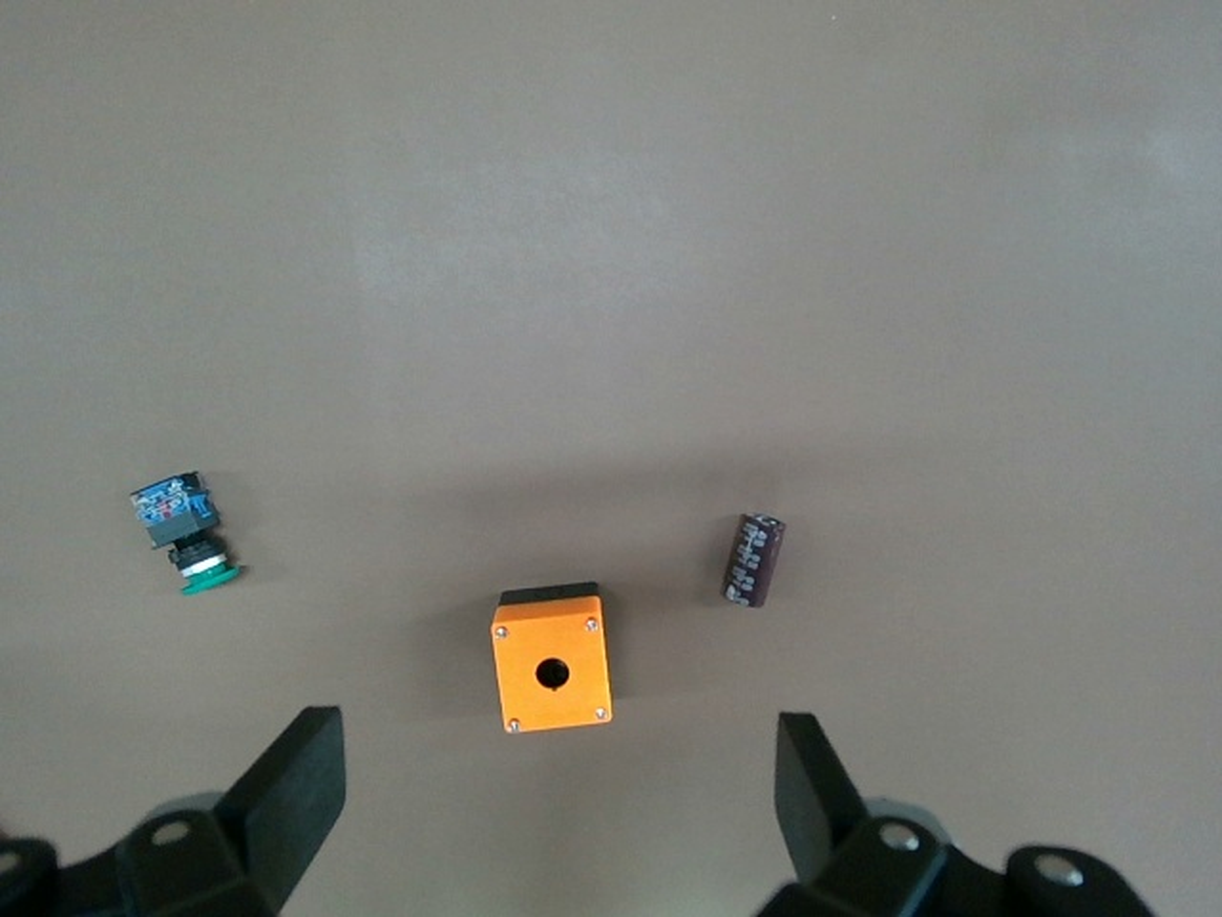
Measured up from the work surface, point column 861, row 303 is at 0.0 cm.
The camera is 51.6 cm above the work surface.
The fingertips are 36.5 cm off the work surface.
